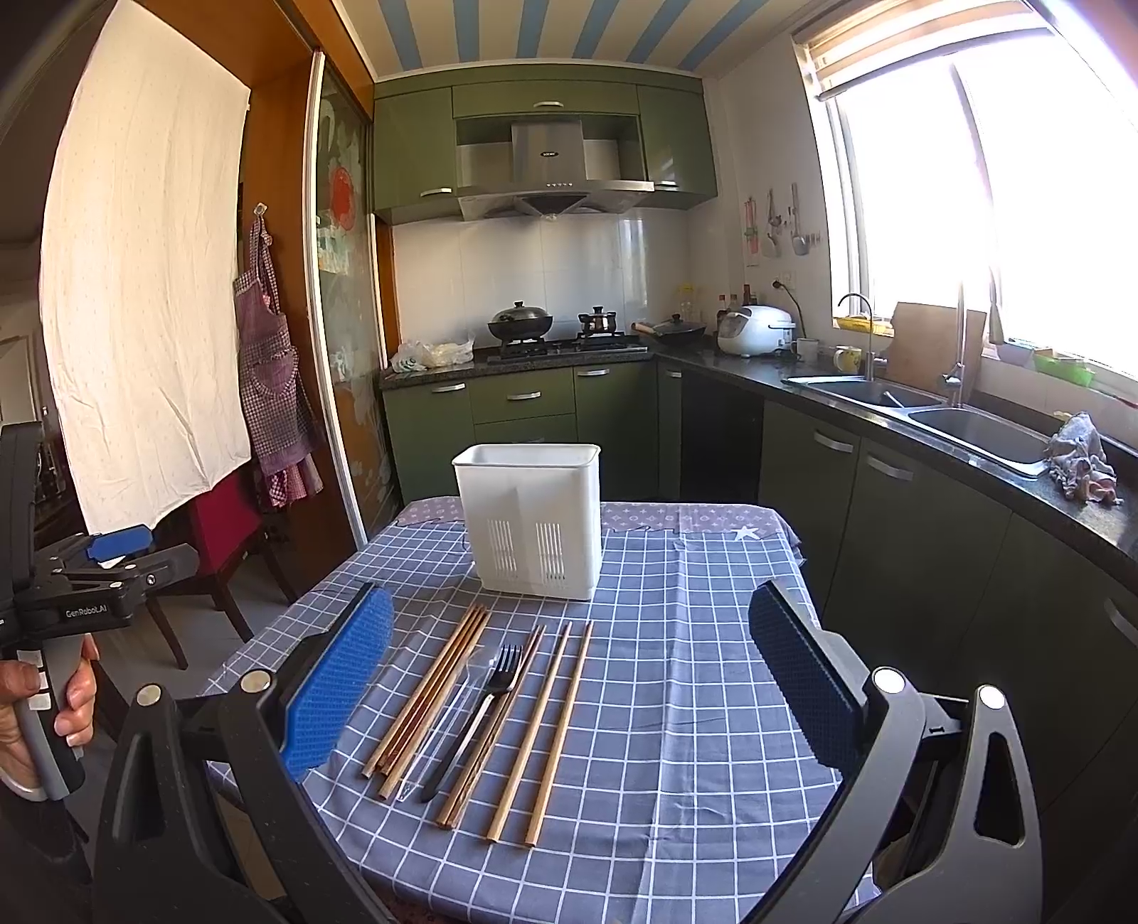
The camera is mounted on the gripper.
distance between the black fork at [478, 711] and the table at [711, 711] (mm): 189
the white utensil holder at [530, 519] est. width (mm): 145
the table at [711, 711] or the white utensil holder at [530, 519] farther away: white utensil holder
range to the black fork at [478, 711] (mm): 315
